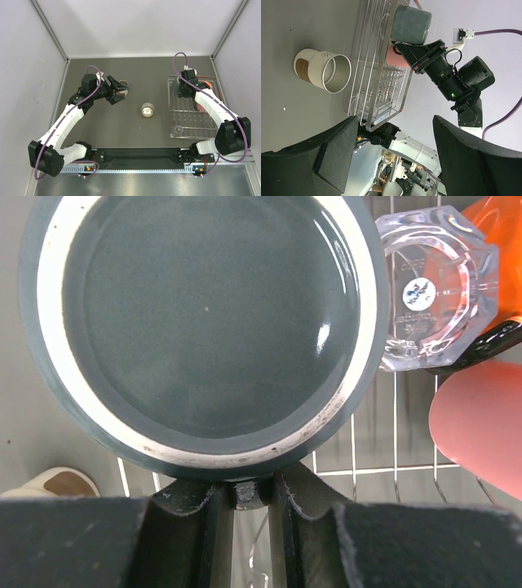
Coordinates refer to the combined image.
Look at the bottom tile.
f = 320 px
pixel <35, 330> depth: 6.6 cm
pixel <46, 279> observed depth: 6.5 cm
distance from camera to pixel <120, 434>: 7.1 cm
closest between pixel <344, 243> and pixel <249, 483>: Pixel <344, 243>
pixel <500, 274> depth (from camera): 13.7 cm
